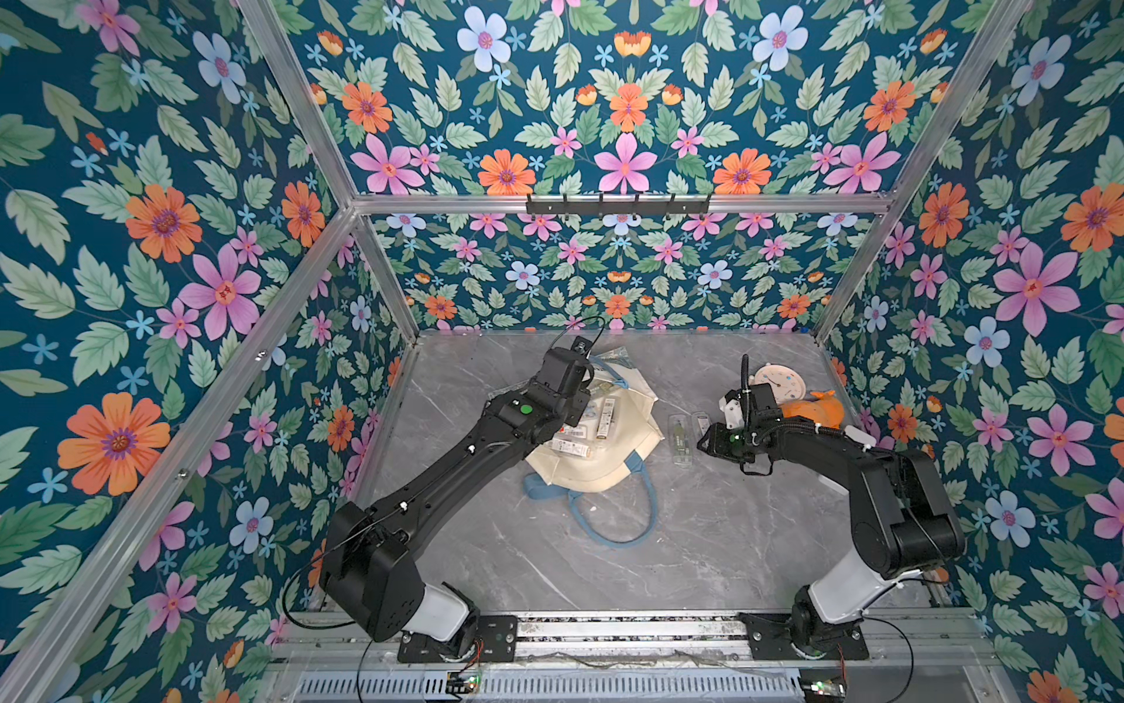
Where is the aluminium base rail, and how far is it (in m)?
(541, 642), 0.772 m
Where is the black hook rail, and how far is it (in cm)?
(566, 208), 94.0 cm
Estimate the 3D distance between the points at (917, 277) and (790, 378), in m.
0.34
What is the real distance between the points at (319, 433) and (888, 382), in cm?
127.0
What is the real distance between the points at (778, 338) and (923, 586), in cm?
65.7
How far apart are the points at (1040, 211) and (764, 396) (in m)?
0.49
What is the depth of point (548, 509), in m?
0.91
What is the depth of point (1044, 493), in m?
0.66
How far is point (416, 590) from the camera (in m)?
0.47
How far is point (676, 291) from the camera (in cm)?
116.2
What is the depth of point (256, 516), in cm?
72.7
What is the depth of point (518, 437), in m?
0.54
